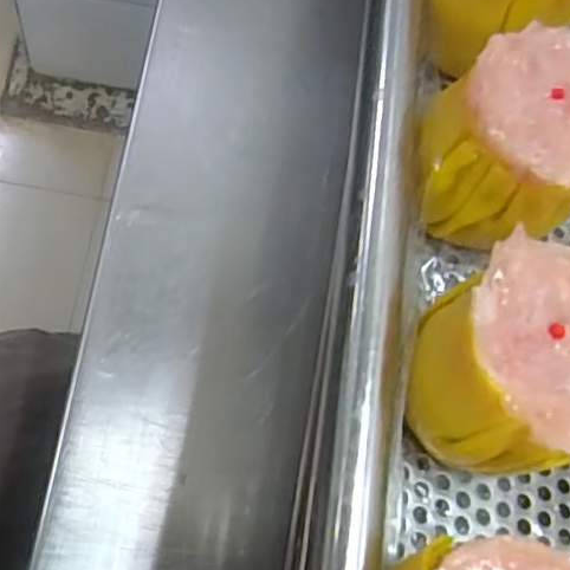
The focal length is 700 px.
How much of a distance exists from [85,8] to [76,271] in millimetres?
422

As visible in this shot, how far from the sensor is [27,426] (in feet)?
1.371

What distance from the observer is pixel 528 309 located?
4.90 inches

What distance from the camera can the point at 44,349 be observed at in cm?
44.6

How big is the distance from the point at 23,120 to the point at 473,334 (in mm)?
1255

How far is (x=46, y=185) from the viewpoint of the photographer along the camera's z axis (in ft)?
3.827

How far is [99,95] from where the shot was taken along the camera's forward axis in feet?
3.932

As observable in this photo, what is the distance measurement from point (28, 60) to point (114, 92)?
16.0cm

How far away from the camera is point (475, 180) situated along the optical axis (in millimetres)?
147

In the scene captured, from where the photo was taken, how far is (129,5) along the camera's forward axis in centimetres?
99.6

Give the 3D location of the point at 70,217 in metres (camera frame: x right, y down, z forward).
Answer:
(-0.377, -0.117, 1.167)

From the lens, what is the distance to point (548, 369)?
0.122 m

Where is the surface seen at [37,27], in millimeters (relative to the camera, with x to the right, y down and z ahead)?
(-408, -419, 1097)

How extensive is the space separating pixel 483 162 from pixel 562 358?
0.135 feet

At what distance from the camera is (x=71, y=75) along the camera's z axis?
3.849 feet

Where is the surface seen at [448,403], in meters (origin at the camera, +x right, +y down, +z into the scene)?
(0.026, 0.020, 0.126)

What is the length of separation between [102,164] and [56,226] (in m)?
0.135

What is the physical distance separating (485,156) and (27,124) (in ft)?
4.017
